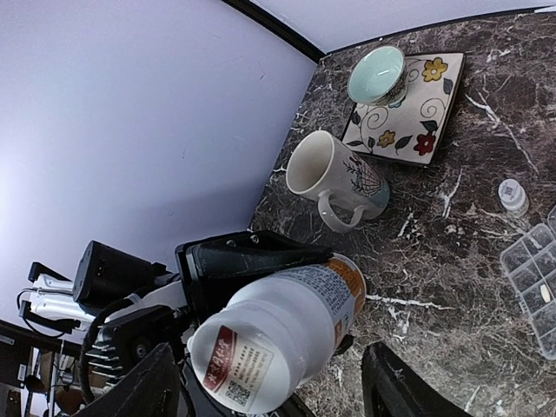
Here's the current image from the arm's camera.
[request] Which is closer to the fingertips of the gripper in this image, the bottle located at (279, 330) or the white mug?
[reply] bottle
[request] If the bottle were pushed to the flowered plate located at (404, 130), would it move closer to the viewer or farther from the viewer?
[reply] farther
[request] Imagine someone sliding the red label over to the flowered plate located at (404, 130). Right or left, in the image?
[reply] right
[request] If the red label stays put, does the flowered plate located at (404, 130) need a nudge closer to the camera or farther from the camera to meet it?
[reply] closer
